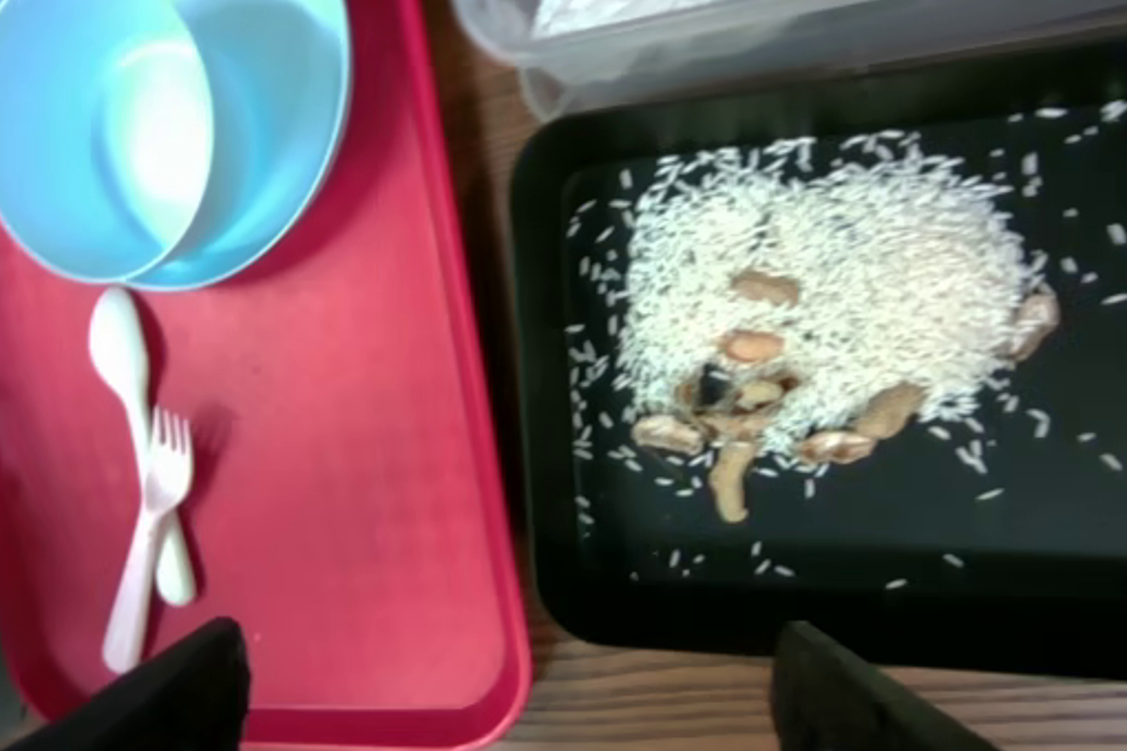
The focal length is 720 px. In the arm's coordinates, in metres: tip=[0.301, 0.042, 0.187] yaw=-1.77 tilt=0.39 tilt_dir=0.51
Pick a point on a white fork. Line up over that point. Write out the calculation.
White fork: at (169, 458)
Where the gripper would land: (637, 417)
Error right in the picture ≈ -0.217 m
Error up in the picture ≈ -0.031 m
Picture right, in the arm's axes = (cos(yaw), sin(yaw)) = (cos(-1.77), sin(-1.77)) = (-0.198, -0.980)
Picture up, in the arm's axes = (-sin(yaw), cos(yaw)) = (0.980, -0.198)
Move = error right × picture right + error up × picture up = -0.217 × (-0.198, -0.980) + (-0.031) × (0.980, -0.198) = (0.013, 0.219) m
Target = tip + move = (0.301, 0.042) + (0.013, 0.219) = (0.314, 0.261) m
Distance to move = √(0.013² + 0.219²) = 0.219 m
Lined up already (within 0.02 m)? 0.219 ≥ 0.02, so no
